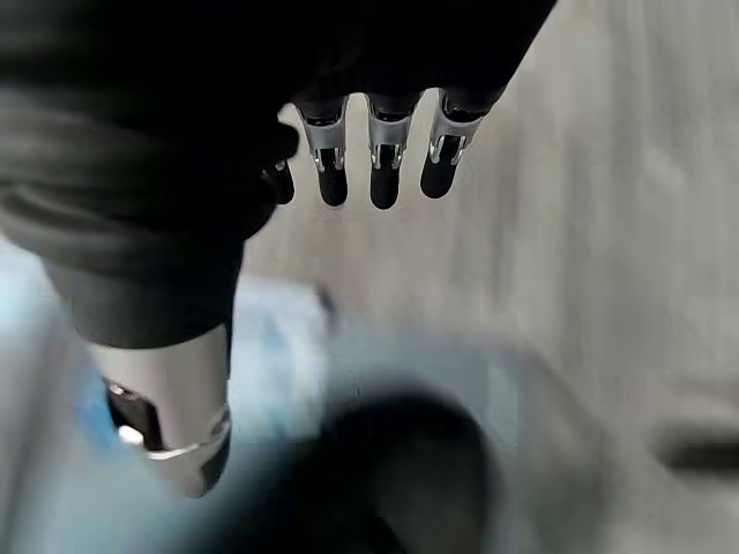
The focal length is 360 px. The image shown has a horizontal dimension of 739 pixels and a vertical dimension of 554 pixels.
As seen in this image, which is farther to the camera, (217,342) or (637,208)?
(637,208)

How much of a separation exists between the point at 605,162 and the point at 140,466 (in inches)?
30.14

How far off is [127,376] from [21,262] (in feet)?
0.498

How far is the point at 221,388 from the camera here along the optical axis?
0.269 ft

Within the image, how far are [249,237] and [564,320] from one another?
625mm

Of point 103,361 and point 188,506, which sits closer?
point 103,361

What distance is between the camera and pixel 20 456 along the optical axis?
14.6 centimetres

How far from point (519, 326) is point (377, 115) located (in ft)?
1.603

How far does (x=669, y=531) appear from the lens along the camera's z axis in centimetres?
48.6

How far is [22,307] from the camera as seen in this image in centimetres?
15.3

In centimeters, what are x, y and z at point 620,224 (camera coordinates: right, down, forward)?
(43.5, -11.1, 59.2)

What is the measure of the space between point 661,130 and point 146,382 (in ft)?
2.566

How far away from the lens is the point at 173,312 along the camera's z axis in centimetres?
5.8

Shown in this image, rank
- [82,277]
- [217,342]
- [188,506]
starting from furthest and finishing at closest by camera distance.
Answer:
1. [188,506]
2. [217,342]
3. [82,277]

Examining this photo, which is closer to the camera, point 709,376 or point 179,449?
point 179,449

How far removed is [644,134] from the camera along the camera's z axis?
0.592 meters

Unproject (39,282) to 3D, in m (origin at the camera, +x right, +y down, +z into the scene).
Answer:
(-0.136, -0.005, 0.159)

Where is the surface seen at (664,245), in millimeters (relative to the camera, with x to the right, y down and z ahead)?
(467, -71, 545)

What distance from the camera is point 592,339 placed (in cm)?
58.3

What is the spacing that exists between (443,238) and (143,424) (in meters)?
0.517

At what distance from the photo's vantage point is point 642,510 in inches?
20.08

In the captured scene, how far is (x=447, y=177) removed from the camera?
0.160m

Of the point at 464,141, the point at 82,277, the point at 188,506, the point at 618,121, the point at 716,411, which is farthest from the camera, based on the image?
the point at 618,121
